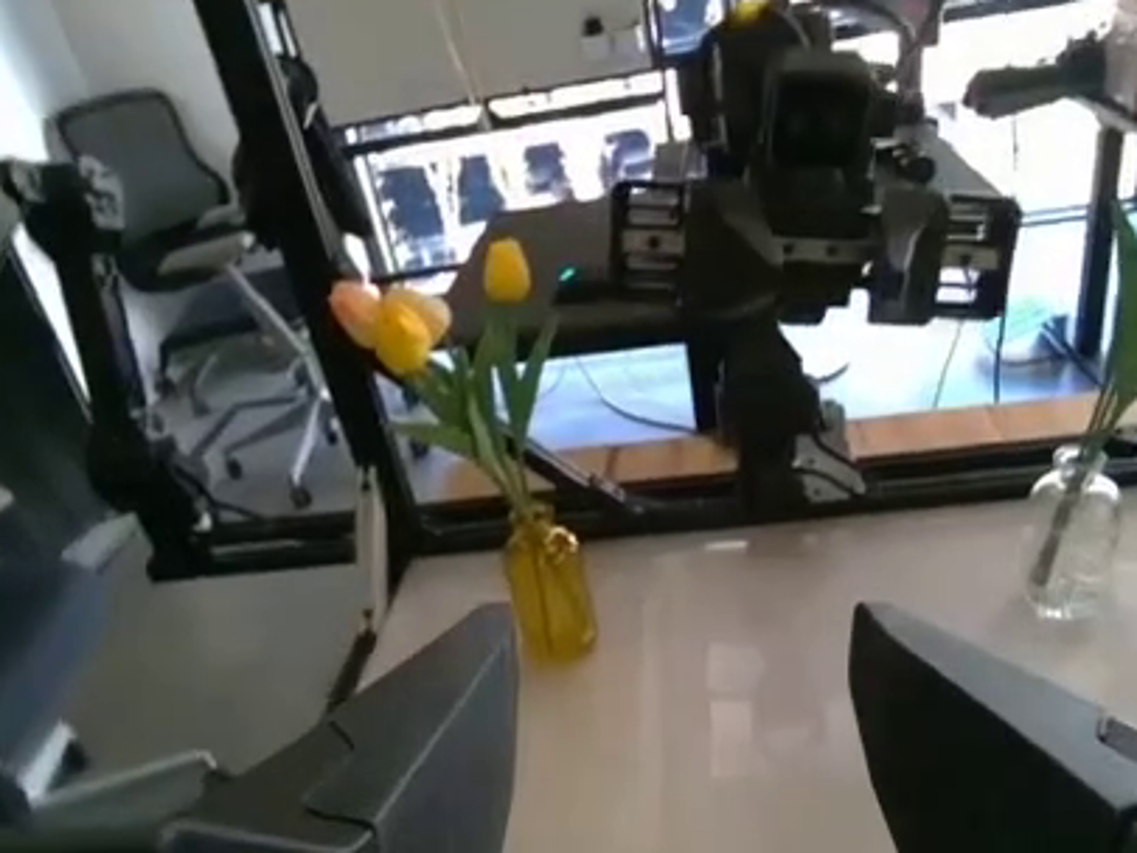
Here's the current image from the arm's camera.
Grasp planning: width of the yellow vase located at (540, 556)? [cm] 5.9 centimeters.
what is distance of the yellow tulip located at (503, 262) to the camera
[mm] 696 millimeters.
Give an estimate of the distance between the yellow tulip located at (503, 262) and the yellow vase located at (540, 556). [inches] 8.9 inches.
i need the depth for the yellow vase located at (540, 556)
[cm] 69.6 centimeters.
